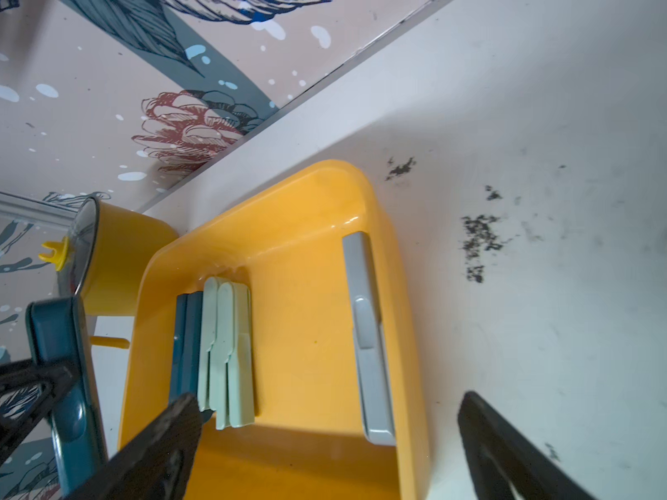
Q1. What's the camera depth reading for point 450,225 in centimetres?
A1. 21.9 centimeters

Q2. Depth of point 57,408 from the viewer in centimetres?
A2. 18.9 centimeters

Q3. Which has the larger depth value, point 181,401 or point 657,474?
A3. point 657,474

